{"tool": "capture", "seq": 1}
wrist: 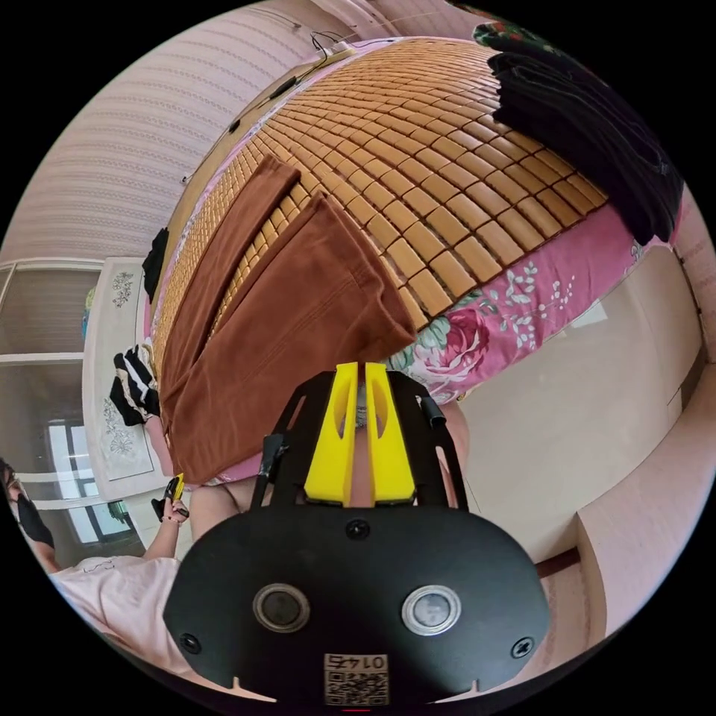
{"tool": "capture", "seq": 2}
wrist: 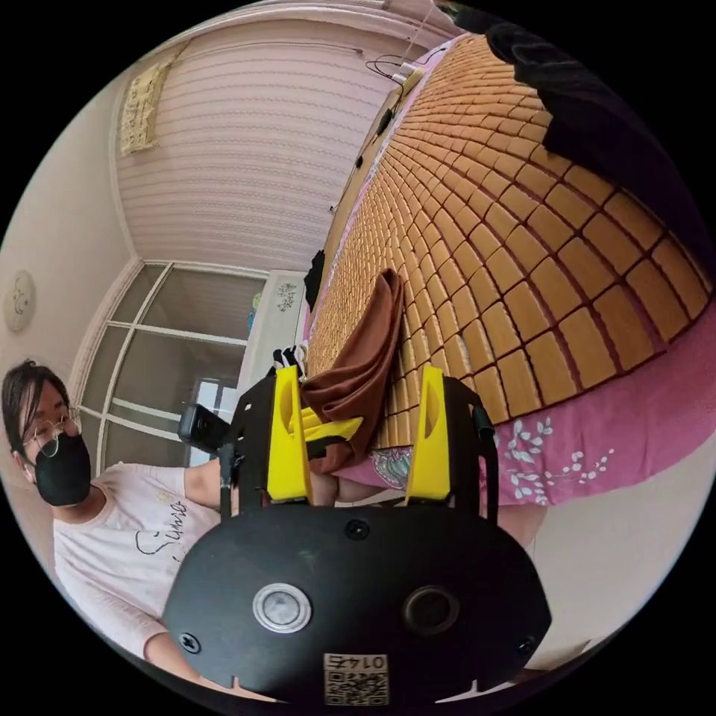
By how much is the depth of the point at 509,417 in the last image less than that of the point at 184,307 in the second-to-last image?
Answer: 16.3in.
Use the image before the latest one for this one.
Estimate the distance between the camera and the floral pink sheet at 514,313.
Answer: 5.8in.
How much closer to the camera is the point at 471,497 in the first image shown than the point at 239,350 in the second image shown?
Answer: 55.0in.
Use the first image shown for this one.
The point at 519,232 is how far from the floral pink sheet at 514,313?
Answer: 2.8in.
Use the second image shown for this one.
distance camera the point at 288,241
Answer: 78.1in.
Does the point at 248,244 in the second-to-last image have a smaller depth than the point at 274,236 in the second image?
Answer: Yes.
